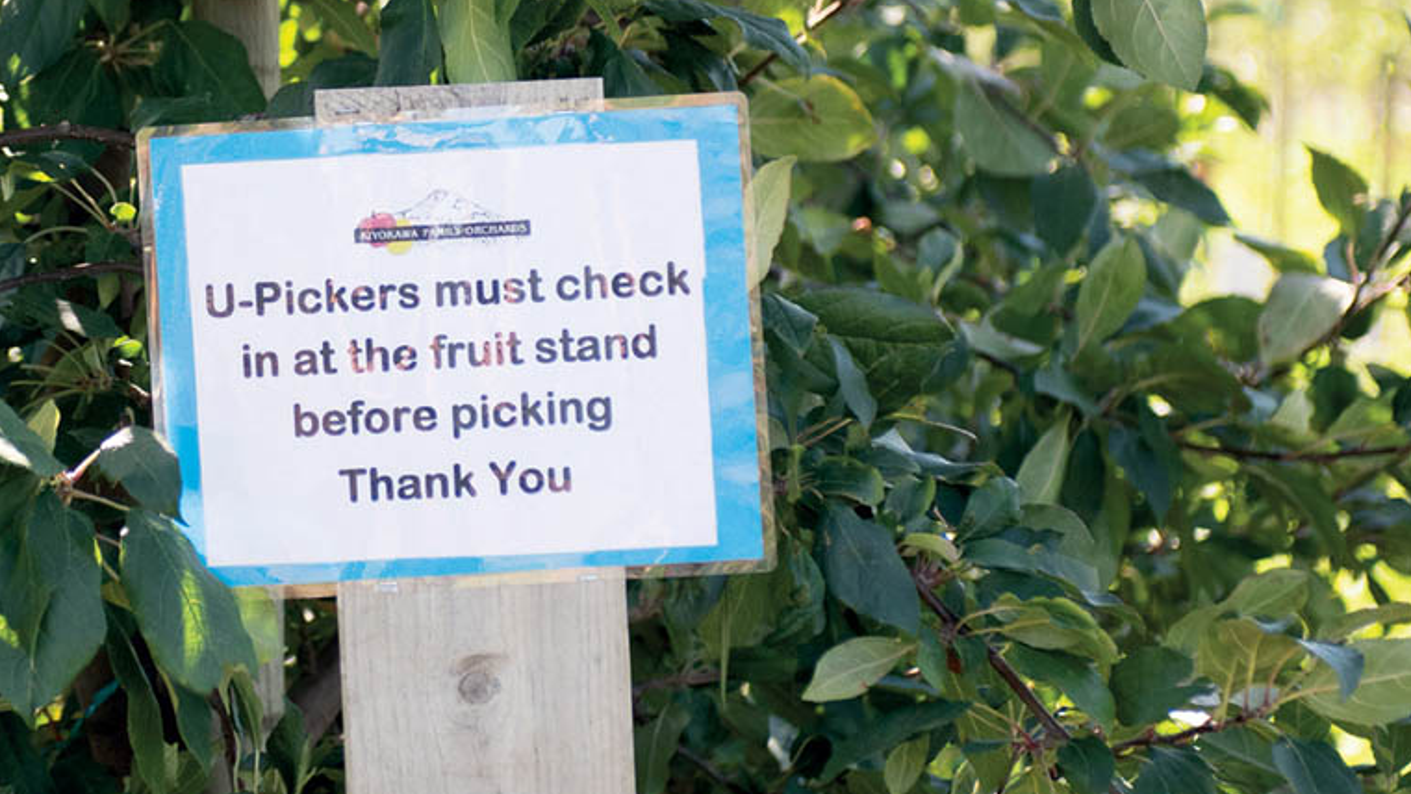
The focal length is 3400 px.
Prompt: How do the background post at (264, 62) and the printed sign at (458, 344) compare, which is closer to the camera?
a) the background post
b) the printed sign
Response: b)

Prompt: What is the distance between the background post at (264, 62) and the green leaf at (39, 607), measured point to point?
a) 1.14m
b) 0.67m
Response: b)

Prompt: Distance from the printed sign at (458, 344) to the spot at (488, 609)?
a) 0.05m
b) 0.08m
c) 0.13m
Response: c)

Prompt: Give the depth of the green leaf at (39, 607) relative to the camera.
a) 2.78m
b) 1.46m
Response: b)

